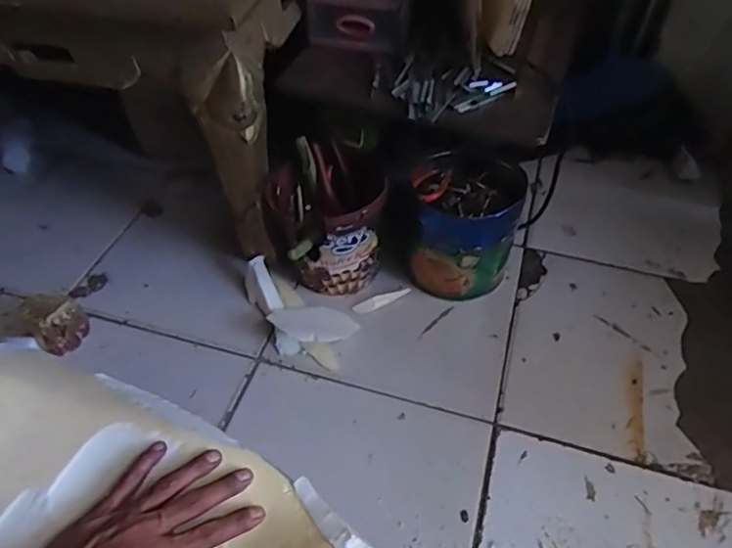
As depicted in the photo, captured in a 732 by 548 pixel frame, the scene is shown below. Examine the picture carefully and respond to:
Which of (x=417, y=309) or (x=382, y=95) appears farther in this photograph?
(x=417, y=309)

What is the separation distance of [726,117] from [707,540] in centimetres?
68.9

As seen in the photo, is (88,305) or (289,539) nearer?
(289,539)

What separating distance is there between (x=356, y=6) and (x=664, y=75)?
53.8 centimetres

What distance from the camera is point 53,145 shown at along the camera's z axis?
920 mm

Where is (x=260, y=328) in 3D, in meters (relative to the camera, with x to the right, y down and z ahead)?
(-0.138, 0.071, 0.734)

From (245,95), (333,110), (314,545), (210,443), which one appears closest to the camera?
(314,545)

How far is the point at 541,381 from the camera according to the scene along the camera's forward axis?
687 millimetres

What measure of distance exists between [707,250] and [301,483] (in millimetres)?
688

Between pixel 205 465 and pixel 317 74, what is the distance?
0.479 m

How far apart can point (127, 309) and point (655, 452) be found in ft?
2.209

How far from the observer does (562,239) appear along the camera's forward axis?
843 millimetres

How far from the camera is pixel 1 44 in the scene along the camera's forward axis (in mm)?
572

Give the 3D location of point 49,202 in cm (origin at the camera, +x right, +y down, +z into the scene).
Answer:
(-48.8, -11.1, 86.0)

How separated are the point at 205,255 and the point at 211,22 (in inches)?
14.29

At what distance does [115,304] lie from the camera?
755 millimetres

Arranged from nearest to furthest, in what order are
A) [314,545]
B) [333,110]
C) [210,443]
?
1. [314,545]
2. [210,443]
3. [333,110]

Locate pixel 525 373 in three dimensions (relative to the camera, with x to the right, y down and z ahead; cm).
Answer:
(19.8, 12.4, 69.4)

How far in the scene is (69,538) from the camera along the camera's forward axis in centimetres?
43.7

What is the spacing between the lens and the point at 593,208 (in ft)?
2.898

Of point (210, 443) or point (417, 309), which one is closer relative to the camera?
point (210, 443)

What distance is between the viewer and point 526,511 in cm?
58.2

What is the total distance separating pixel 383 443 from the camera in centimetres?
63.5
